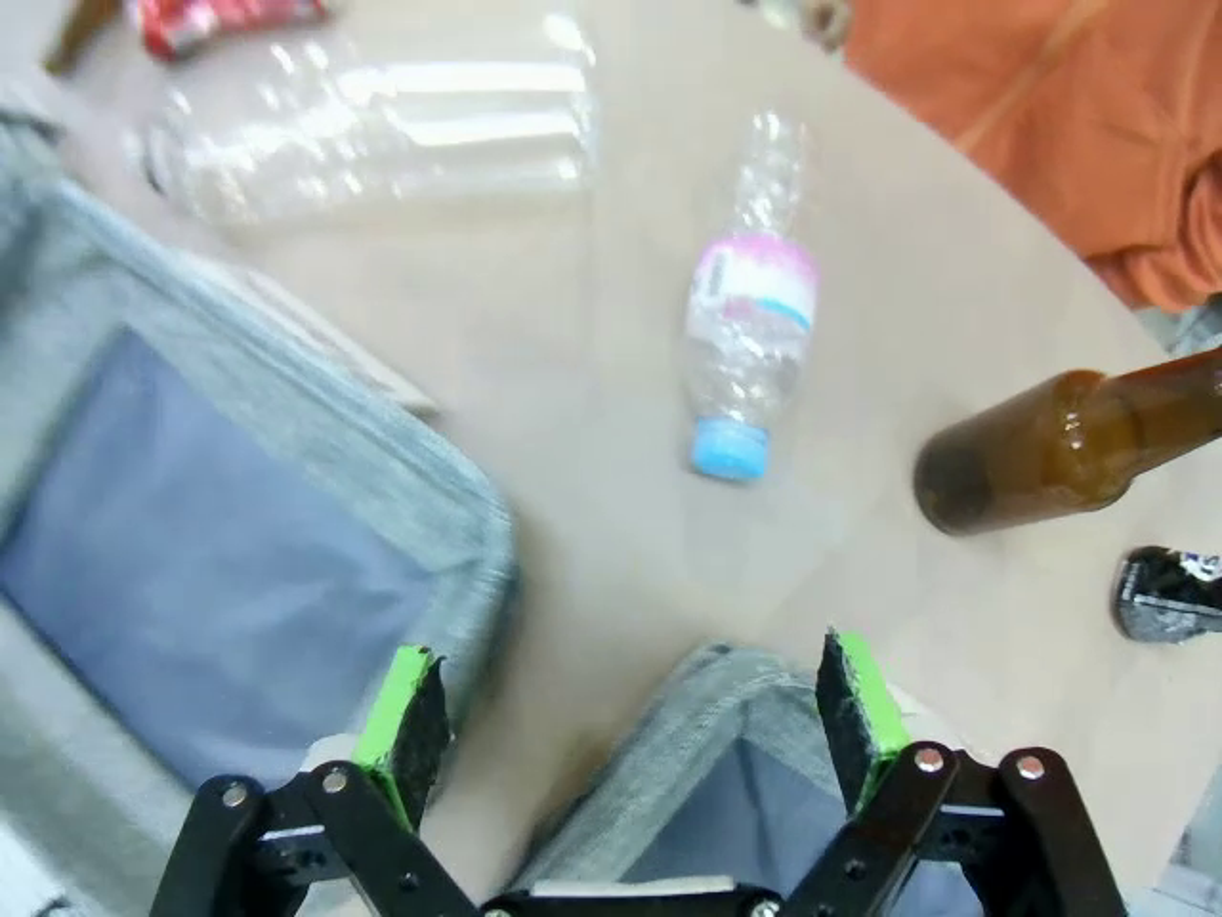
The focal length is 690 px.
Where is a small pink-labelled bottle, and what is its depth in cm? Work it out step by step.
Pixel: (749, 335)
Edges: (692, 285), (816, 308)
Size in the image = √((816 − 692)² + (308 − 285)²) = 126 px
Real size ≈ 5.4 cm
Distance from the camera = focal length × real size ÷ size in the image = 690 × 5.4 ÷ 126 = 29.6 cm
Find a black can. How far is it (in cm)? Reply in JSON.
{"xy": [1169, 595], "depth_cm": 28.0}
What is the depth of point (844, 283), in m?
0.33
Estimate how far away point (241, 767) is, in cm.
26.8
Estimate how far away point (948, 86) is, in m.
0.46
